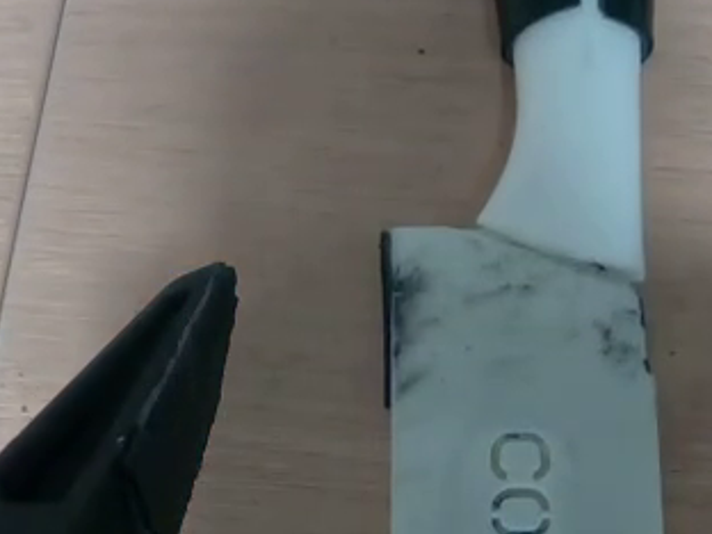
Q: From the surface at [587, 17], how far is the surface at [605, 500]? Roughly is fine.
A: ~8cm
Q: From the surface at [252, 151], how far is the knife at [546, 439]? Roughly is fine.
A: ~8cm
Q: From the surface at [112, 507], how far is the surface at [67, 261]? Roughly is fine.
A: ~8cm
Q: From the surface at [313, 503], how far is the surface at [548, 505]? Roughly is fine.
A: ~4cm
